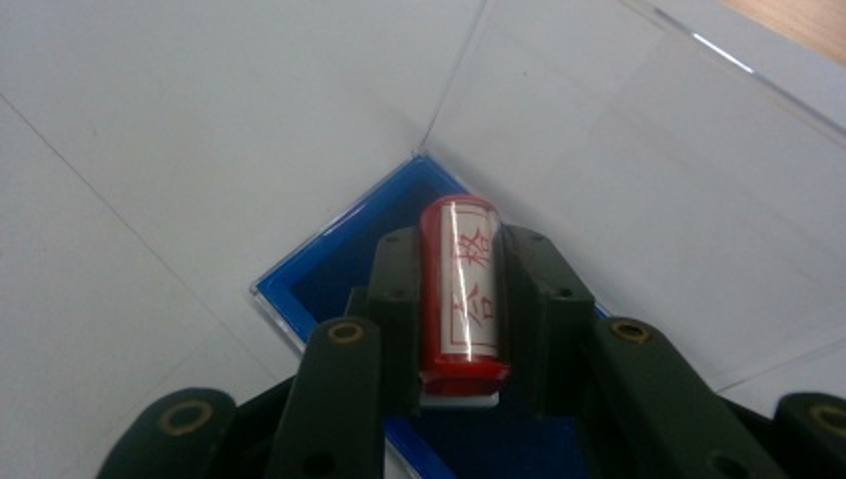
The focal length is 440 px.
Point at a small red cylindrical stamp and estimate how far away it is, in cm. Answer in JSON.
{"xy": [465, 370], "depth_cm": 8.4}
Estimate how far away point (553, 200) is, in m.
0.188
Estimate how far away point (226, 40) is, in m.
0.214
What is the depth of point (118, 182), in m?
0.182
